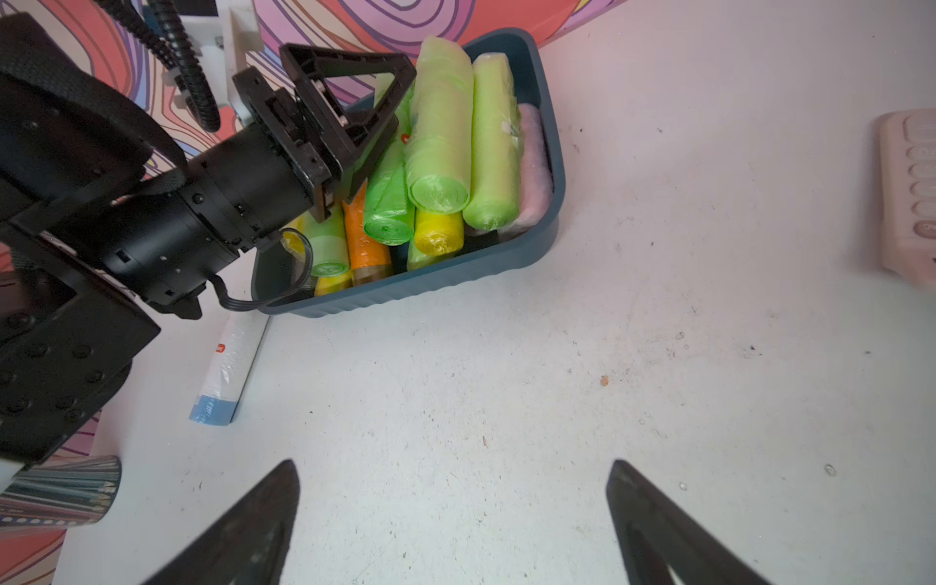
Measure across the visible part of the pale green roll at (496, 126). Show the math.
Real size ~ 15.9 cm
Opposite edges: (489, 229), (502, 53)
Apparent size = sqrt((502 - 489)**2 + (229 - 53)**2) = 176 px
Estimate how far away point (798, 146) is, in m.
0.259
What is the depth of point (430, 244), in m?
0.296
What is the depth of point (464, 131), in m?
0.263
